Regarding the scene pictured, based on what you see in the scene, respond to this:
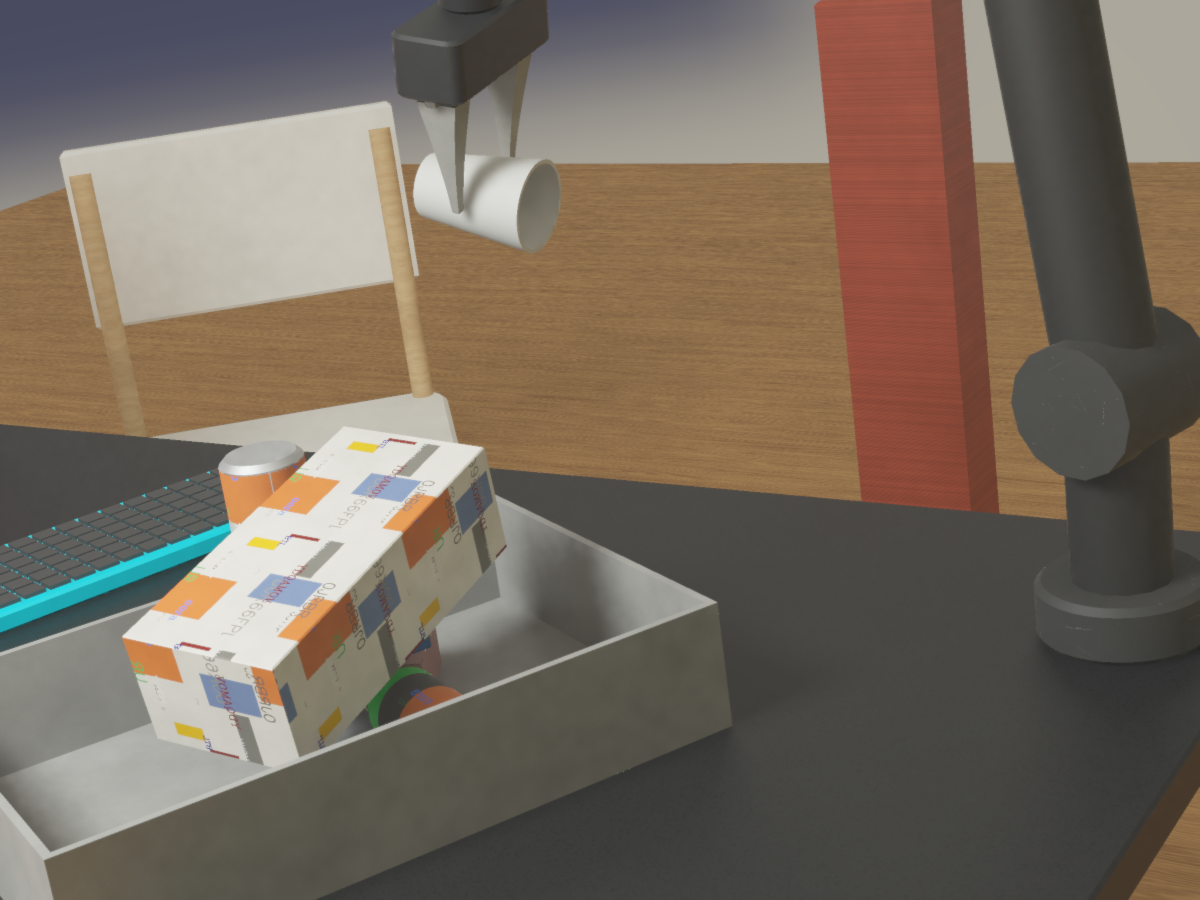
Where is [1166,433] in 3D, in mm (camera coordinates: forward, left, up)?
(1170, -311, 9)

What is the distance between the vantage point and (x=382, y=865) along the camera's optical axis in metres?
1.081

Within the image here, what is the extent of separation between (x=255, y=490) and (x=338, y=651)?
0.757 ft

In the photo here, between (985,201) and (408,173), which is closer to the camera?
(985,201)

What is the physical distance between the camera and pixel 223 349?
4937mm

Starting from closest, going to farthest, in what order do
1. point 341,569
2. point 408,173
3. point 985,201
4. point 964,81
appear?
point 341,569, point 964,81, point 985,201, point 408,173

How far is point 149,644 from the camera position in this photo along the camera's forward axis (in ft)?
3.551

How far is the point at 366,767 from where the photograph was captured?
106.3 centimetres

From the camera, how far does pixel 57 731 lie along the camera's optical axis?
4.092ft

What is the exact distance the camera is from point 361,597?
3.620 feet

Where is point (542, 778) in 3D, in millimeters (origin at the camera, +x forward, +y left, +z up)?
(1122, 30, -173)

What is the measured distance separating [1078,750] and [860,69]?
127.1cm

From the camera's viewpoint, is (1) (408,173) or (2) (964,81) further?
(1) (408,173)

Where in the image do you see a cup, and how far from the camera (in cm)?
[496, 199], 149.7 cm

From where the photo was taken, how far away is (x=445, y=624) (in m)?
1.360

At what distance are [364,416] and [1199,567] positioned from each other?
5.576ft

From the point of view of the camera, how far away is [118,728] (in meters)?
1.267

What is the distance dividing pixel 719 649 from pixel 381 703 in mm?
189
